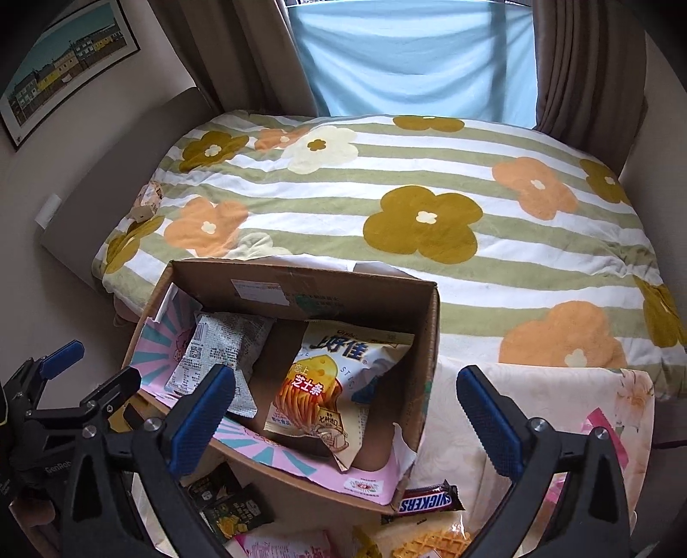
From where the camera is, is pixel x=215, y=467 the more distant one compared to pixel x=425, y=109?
No
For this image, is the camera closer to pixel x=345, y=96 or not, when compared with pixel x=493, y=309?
No
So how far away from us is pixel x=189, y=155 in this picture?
Around 87 cm
